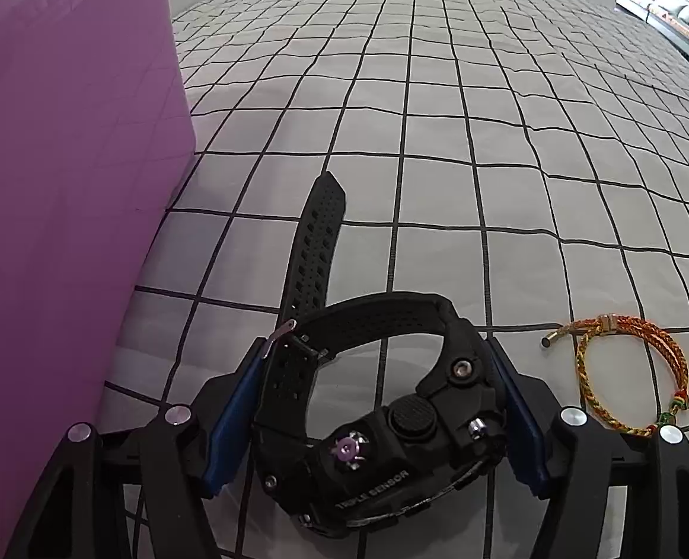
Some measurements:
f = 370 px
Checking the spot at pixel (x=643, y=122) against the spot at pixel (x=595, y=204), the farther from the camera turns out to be the spot at pixel (x=643, y=122).
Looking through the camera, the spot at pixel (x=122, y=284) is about 134 mm away.
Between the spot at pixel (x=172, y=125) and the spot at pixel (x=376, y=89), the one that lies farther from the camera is the spot at pixel (x=376, y=89).
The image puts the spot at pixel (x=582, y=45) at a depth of 295 mm.
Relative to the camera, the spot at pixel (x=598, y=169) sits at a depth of 173 mm.
